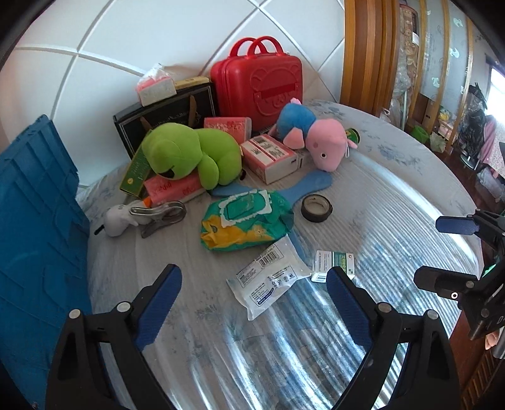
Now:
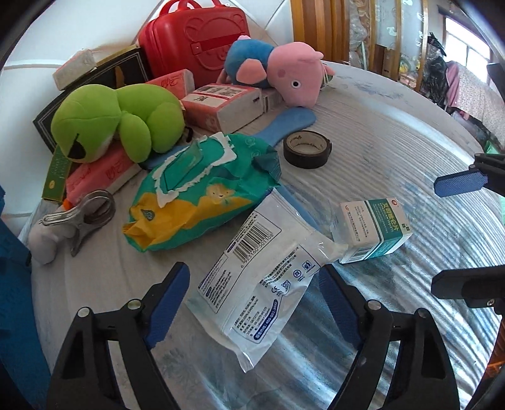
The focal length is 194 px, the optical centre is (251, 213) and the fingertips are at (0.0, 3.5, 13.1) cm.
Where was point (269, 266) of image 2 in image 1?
[273, 271]
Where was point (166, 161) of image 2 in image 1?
[229, 198]
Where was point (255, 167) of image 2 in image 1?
[280, 220]
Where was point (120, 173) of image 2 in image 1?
[191, 192]
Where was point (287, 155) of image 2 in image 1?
[302, 209]
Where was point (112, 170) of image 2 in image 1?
[187, 189]
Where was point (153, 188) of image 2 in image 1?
[218, 213]
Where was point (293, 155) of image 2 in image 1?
[306, 211]
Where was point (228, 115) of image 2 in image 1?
[272, 171]
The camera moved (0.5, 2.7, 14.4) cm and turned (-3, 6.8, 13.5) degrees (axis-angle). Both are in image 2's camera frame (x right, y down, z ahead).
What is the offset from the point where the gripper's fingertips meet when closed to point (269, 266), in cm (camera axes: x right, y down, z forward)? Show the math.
Same point in image 1: (273, 271)
Lens distortion: too large to triangulate
Depth ≈ 11.6 cm
Right of the camera = (x - centre x) · depth / focal length = (269 - 251) · 11.6 / 194 = 1.1 cm
Down from the camera = (y - centre y) · depth / focal length = (266 - 213) · 11.6 / 194 = 3.2 cm
From the fingertips = (right, down, depth) - fingertips = (1.1, 3.2, 11.6) - (0.0, 3.5, 13.1) = (1.1, -0.3, -1.5) cm
Would closing now pinch that exact spot? yes
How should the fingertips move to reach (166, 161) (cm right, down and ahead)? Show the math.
Same point in image 1: (229, 198)
Lens distortion: too large to triangulate
Depth ≈ 18.7 cm
Right of the camera ≈ -9.1 cm
Down from the camera ≈ -5.5 cm
From the fingertips = (right, down, depth) - fingertips = (-9.1, -5.5, 18.7) - (0.0, 3.5, 13.1) = (-9.1, -9.0, 5.6) cm
Would closing now pinch that exact spot? no
